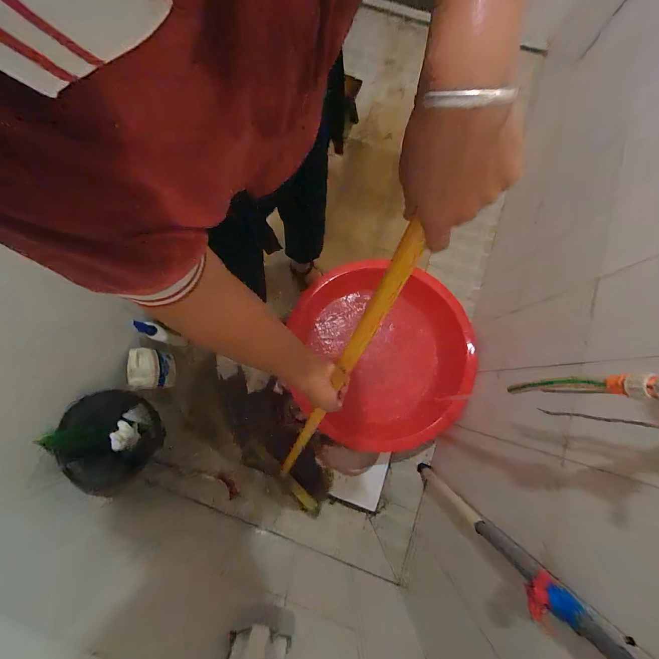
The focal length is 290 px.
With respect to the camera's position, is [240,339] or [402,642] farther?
[240,339]

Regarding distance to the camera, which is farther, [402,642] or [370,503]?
[370,503]

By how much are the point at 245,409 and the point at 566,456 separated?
1.049m

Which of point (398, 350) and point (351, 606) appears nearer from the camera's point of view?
point (351, 606)

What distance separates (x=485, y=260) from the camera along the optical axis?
131.6cm

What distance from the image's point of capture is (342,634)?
0.861 metres

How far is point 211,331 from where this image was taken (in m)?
1.206

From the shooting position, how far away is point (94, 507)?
88.5 centimetres

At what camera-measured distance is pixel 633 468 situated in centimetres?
46.3

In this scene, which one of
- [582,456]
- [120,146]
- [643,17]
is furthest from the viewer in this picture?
[643,17]

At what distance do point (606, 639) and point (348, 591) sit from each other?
763mm

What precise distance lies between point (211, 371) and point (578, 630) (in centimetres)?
121.2

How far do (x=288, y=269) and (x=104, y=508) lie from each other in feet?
3.364

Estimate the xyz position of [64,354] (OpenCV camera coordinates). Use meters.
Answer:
(-0.819, 0.078, 0.906)

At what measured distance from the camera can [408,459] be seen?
1.182 meters

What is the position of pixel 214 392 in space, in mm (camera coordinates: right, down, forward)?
(-479, 265, 1225)

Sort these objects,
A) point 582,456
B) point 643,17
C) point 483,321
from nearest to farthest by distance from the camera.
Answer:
point 582,456
point 643,17
point 483,321

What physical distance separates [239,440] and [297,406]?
0.867ft

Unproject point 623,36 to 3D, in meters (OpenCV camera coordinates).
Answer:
(0.839, -0.836, 0.835)

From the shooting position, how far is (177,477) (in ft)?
3.418

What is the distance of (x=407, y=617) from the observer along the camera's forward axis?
2.874ft

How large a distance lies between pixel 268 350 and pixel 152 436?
0.509 m

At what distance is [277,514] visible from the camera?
109.5 centimetres
